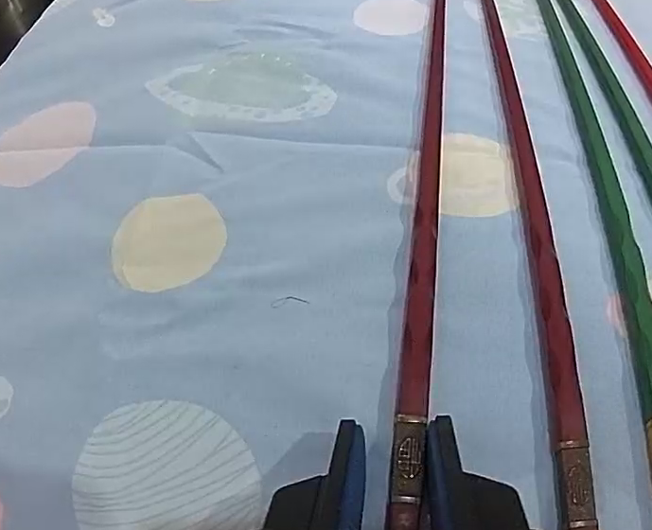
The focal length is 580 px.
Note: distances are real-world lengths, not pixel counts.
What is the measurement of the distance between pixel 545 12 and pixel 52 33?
0.225 metres

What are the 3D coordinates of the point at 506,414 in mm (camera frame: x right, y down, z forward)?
(41, 34, 125)

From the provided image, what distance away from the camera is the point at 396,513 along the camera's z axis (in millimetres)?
115

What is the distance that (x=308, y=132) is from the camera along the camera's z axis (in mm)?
182

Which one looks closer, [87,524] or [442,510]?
[442,510]

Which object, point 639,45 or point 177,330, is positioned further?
point 639,45

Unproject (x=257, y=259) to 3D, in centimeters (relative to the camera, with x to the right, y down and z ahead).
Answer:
(-1.8, -0.1, 15.7)

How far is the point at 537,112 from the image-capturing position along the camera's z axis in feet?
0.579

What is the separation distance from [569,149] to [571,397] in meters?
0.082

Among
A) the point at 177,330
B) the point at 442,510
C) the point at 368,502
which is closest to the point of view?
the point at 442,510

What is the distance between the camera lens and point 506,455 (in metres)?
0.120

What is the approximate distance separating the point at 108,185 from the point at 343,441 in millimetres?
120

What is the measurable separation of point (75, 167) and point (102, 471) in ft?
0.352

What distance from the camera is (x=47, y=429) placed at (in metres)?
0.137

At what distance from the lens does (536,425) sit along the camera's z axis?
0.123m

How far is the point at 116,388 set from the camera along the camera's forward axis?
0.141 metres

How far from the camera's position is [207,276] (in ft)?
0.512

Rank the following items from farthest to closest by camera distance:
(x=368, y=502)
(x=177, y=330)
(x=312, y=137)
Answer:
(x=312, y=137) → (x=177, y=330) → (x=368, y=502)

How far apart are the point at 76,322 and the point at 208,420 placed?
0.052m

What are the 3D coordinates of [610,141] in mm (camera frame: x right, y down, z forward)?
(90, -40, 167)

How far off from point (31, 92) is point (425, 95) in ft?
0.542

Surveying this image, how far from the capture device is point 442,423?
0.377ft
